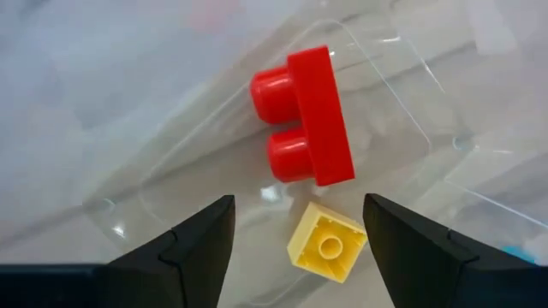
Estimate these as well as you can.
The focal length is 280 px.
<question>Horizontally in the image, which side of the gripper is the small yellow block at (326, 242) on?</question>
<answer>Right</answer>
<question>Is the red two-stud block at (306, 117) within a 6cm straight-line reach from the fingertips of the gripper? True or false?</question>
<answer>True</answer>
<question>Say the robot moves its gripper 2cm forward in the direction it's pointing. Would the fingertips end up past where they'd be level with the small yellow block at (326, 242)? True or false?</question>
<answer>False</answer>
